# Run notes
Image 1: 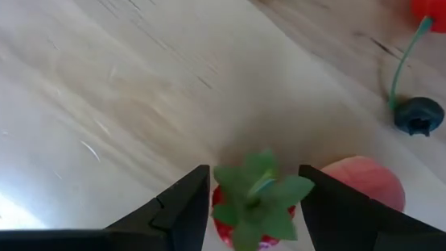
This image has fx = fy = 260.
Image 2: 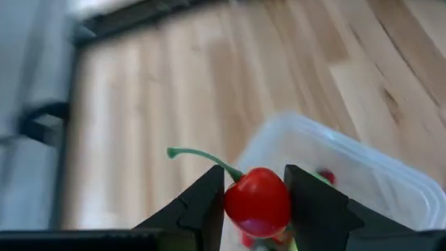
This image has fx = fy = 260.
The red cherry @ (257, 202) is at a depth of 9.1 cm.
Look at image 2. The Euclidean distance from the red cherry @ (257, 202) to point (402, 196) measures 24.8 cm.
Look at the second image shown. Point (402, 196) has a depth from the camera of 25.9 cm.
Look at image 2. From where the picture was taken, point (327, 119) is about 31.8 cm away.
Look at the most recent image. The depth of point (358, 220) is 6.0 cm.
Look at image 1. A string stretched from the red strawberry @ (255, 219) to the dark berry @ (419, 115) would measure 7.3 cm.
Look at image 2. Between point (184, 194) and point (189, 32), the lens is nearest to point (184, 194).
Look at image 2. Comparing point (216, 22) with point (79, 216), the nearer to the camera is point (79, 216).
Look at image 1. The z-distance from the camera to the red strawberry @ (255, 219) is 8.2 cm.
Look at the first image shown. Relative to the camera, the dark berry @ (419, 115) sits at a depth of 9.4 cm.
